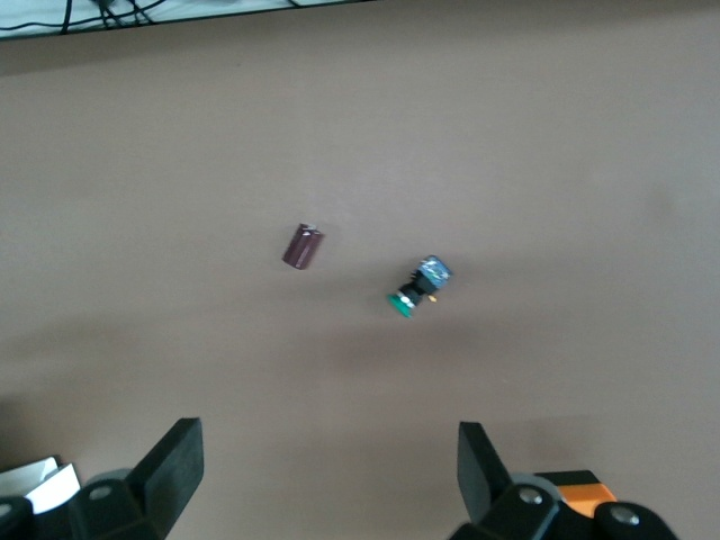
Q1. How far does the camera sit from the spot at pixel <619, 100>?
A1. 51.5cm

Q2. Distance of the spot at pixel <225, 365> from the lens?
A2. 57.6cm

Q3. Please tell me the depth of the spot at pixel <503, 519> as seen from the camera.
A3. 9.6cm

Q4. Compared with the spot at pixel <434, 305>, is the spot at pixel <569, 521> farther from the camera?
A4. Nope

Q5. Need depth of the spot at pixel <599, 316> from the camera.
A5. 54.4cm

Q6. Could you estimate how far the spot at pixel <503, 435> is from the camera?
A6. 56.7cm

